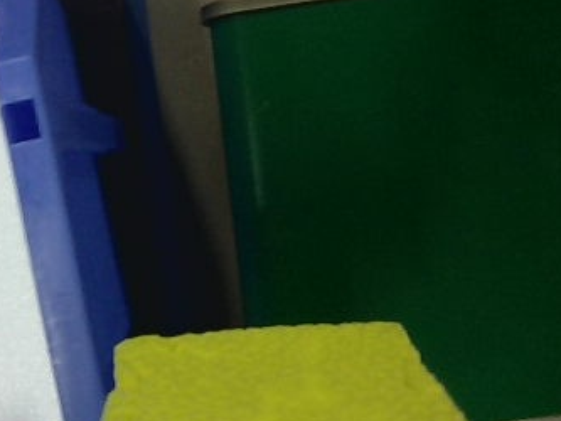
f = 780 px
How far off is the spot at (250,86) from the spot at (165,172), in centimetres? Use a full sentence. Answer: The real-world distance between the spot at (165,172) and the spot at (250,86) is approximately 8.4 centimeters.
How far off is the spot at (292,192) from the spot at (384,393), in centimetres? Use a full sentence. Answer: The real-world distance between the spot at (384,393) and the spot at (292,192) is approximately 14.4 centimeters.
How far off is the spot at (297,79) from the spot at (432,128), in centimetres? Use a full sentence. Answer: The real-world distance between the spot at (432,128) and the spot at (297,79) is approximately 4.8 centimeters.
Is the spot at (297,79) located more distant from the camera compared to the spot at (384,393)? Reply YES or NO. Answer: YES.
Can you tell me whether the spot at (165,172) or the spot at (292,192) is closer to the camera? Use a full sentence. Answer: Of the spot at (165,172) and the spot at (292,192), nearest the camera position is the spot at (292,192).
